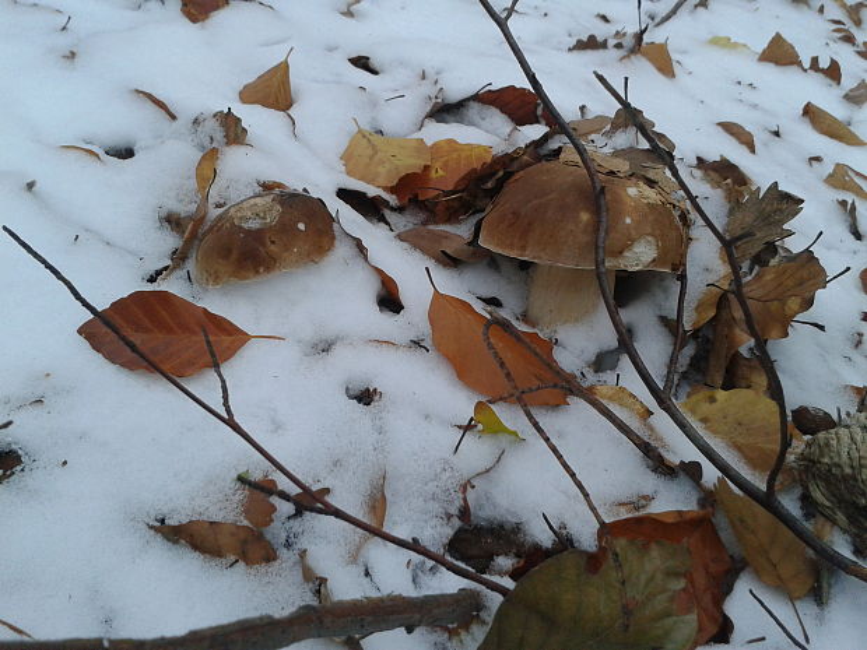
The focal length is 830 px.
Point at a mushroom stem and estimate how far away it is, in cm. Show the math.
Position in the image: (562, 295)
Endpoints: (527, 305), (613, 280)
Size in pixels = √((613 − 527)² + (305 − 280)²) = 90 px
Real size ≈ 4.4 cm
Depth = focal length × real size ÷ size in pixels = 830 × 4.4 ÷ 90 = 40.6 cm
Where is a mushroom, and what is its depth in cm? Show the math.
Position in the image: (569, 235)
Endpoints: (478, 239), (684, 231)
Size in pixels = √((684 − 478)² + (239 − 231)²) = 206 px
Real size ≈ 9.3 cm
Depth = focal length × real size ÷ size in pixels = 830 × 9.3 ÷ 206 = 37.5 cm
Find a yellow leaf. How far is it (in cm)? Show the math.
Position in the image: (768, 544)
Endpoints: (716, 484), (807, 591)
Size in pixels = √((807 − 716)² + (591 − 484)²) = 140 px
Real size ≈ 5.3 cm
Depth = focal length × real size ÷ size in pixels = 830 × 5.3 ÷ 140 = 31.4 cm
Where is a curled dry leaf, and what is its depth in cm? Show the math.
Position in the image: (164, 333)
Endpoints: (79, 327), (280, 337)
Size in pixels = √((280 − 79)² + (337 − 327)²) = 201 px
Real size ≈ 8.4 cm
Depth = focal length × real size ÷ size in pixels = 830 × 8.4 ÷ 201 = 34.7 cm
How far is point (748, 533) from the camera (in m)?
0.317
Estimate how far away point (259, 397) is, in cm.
34.1
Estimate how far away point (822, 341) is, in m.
0.428
